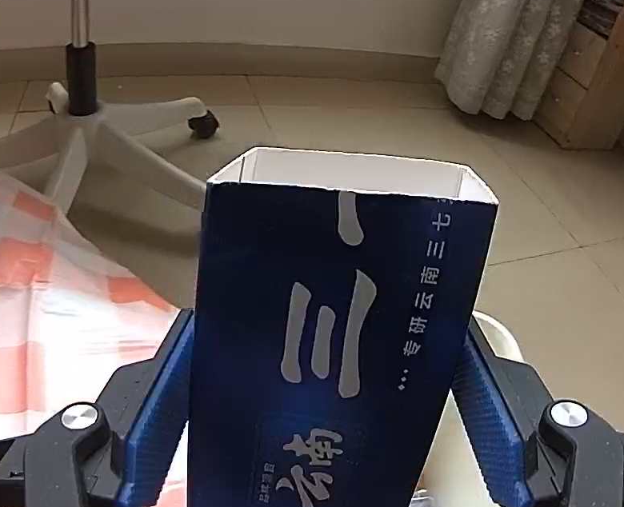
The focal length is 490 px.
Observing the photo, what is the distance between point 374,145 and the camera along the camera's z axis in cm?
113.1

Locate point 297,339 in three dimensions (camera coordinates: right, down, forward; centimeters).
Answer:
(-0.3, 1.8, 10.0)

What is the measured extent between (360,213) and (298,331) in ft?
0.089

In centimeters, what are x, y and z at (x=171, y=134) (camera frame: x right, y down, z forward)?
(-30.3, -25.0, 100.7)

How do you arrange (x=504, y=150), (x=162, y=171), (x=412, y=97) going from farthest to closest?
(x=412, y=97) → (x=504, y=150) → (x=162, y=171)

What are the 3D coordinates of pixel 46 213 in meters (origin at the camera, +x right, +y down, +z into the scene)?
(-0.274, -0.035, 0.455)

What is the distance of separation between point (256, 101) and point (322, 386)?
1.154m

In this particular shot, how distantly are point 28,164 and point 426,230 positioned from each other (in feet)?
2.770

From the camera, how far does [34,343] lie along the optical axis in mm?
319

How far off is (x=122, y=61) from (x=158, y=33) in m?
0.120

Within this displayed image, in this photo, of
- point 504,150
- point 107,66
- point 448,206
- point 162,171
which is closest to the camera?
point 448,206

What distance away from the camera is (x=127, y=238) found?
771 mm

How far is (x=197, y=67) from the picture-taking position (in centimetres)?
121.8

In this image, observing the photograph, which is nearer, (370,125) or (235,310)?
(235,310)

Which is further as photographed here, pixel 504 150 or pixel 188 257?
pixel 504 150

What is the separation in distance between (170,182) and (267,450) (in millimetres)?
688

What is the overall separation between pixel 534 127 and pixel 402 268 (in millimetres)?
1522

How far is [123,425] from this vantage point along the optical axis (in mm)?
79

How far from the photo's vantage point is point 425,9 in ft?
4.261

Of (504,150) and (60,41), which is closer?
(60,41)

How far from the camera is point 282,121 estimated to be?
1.127 meters

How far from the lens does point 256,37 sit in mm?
1224

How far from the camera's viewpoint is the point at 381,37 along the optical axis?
132.7cm
